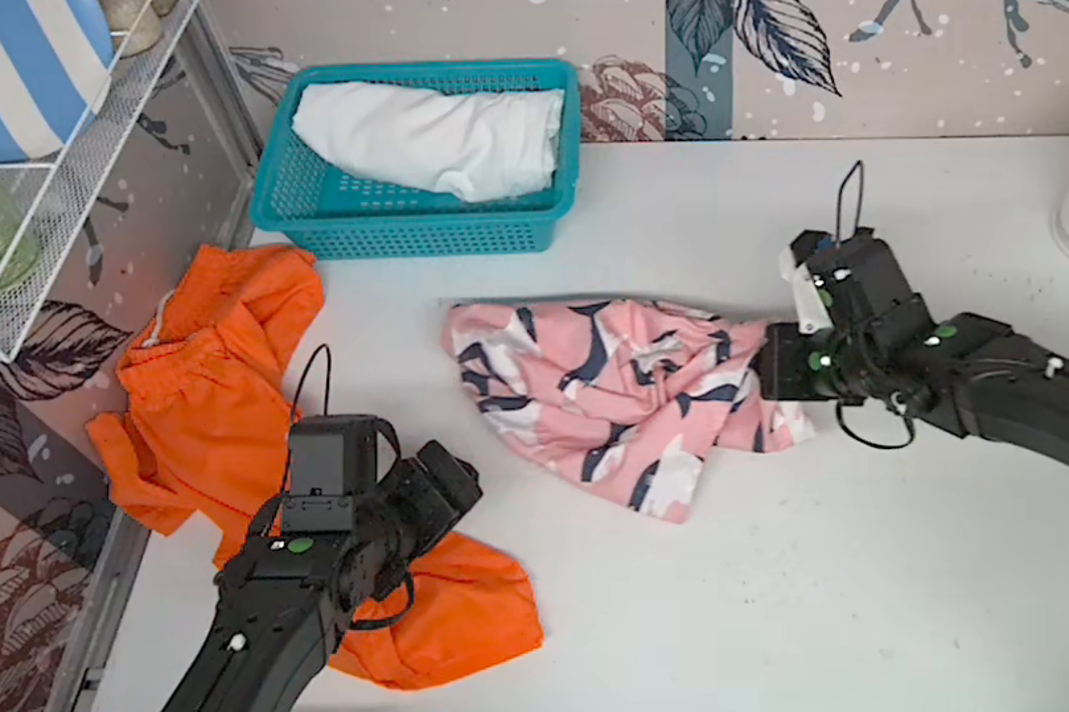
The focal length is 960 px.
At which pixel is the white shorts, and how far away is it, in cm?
(486, 145), 115.1 cm
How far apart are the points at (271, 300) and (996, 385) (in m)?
0.767
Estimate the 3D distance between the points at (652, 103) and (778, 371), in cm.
53.8
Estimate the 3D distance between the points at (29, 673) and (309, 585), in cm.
46.5
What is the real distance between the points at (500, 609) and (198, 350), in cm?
41.6
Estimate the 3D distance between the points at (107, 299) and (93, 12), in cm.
32.3
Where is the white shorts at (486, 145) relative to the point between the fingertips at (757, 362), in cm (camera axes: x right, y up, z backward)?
-30.1, 22.6, -23.5
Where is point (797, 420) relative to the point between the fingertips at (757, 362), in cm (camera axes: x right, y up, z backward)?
3.4, -5.0, 2.5
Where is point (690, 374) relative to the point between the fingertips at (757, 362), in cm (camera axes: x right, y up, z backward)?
-6.4, -1.3, -1.0
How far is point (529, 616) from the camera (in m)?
0.845
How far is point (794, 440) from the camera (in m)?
0.897
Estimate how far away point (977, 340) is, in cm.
66.5
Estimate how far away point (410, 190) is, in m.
1.187
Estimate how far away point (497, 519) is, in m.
0.923
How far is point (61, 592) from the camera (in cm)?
89.5
